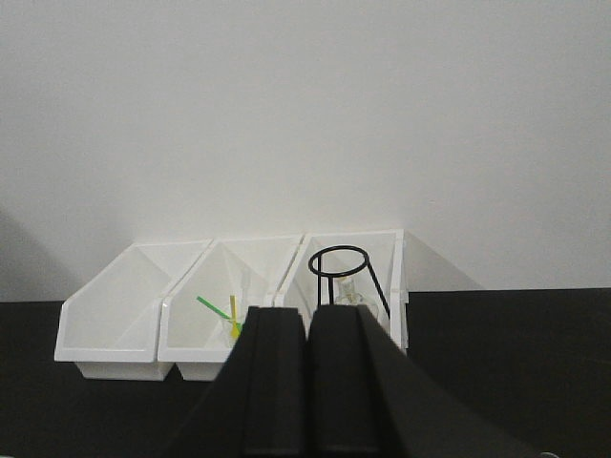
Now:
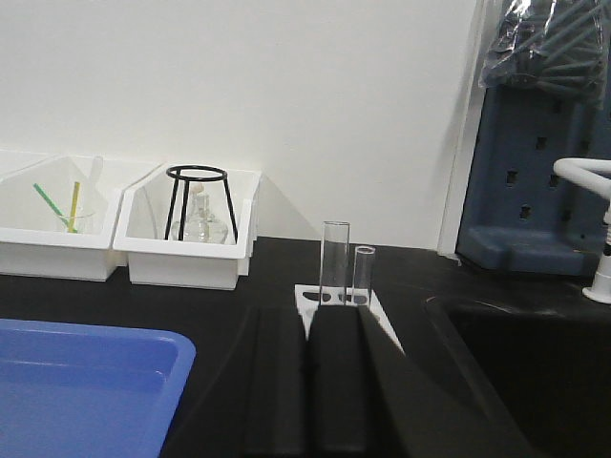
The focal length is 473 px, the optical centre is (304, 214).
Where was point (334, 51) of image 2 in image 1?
[467, 92]
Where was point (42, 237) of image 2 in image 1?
[213, 354]
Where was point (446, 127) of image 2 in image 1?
out of view
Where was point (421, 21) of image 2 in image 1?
[574, 34]
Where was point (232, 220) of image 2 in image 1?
[382, 299]
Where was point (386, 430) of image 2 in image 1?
on the gripper
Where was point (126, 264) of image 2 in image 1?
hidden
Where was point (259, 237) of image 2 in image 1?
[410, 294]
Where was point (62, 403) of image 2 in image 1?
out of view
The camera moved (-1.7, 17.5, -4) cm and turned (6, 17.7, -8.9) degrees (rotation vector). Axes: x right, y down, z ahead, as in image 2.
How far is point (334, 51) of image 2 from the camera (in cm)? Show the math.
Same point in image 1: (467, 92)
Lens distortion: small
Without the rotation = (467, 92) rotated by (-6, -17.7, 8.9) degrees = (325, 163)
Shift in y = 163 - 51 = 112 px
Pixels from centre = 163 - 214 = -51 px
Depth = (focal length * move down - pixels from centre * move ahead) / shift = (473 * 17.5 - (-51) * (-4)) / 112 = (8277.5 - 204) / 112 = 8073.5 / 112 = 72.1 cm
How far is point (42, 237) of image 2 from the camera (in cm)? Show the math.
Same point in image 1: (213, 354)
Lens distortion: small
Without the rotation = (213, 354) rotated by (-6, -17.7, 8.9) degrees = (9, 401)
Shift in y = 401 - 237 = 164 px
Pixels from centre = 401 - 214 = 187 px
Depth = (focal length * move down - pixels from centre * move ahead) / shift = (473 * 17.5 - 187 * (-4)) / 164 = (8277.5 - (-748)) / 164 = 9025.5 / 164 = 55.0 cm
